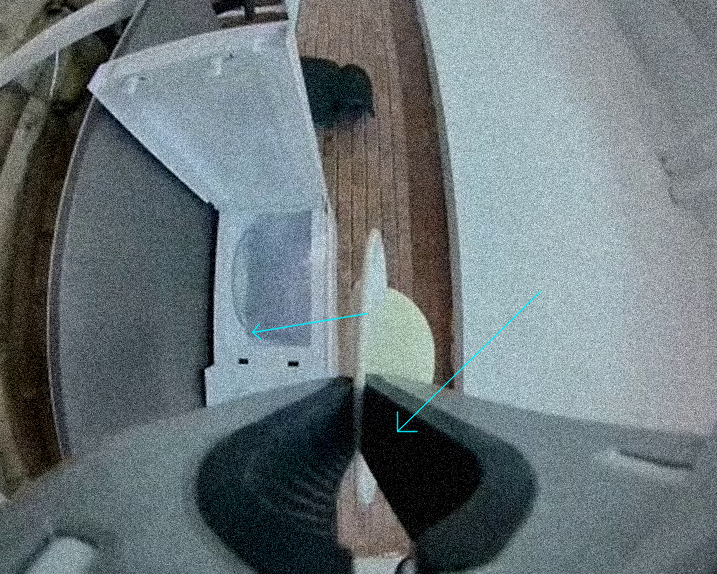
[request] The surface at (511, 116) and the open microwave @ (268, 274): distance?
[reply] The segment joining the surface at (511, 116) and the open microwave @ (268, 274) has a length of 118.3cm.
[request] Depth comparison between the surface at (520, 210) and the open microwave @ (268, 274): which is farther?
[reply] Comparing how far the surface at (520, 210) and the open microwave @ (268, 274) are from the camera, the farther is the surface at (520, 210).
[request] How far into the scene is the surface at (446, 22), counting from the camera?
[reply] The camera sees the surface at (446, 22) at a depth of 96.8cm.
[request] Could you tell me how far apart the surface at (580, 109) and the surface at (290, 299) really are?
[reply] The segment joining the surface at (580, 109) and the surface at (290, 299) has a length of 160.9cm.
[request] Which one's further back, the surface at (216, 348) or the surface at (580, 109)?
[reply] Of the surface at (216, 348) and the surface at (580, 109), the more remote from the camera is the surface at (580, 109).
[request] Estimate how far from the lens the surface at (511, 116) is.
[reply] The camera is separated from the surface at (511, 116) by 95.6cm.
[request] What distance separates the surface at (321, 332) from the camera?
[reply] The depth of the surface at (321, 332) is 54.5cm.
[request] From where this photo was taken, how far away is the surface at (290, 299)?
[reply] The distance between the lens and the surface at (290, 299) is 56.3cm.
